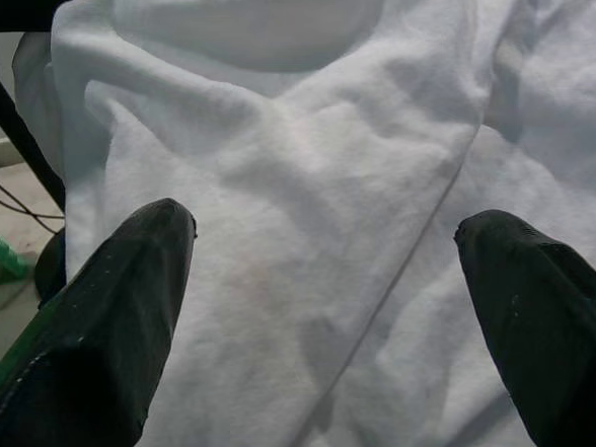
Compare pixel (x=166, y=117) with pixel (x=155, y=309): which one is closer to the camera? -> pixel (x=155, y=309)
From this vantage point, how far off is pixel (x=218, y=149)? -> about 0.149 meters
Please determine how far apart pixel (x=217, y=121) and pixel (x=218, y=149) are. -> about 0.010 meters
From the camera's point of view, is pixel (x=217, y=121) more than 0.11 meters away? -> yep
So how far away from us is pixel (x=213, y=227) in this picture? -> about 0.150 meters
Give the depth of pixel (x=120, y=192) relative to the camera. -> about 0.159 meters
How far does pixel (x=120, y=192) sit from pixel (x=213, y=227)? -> about 0.042 meters
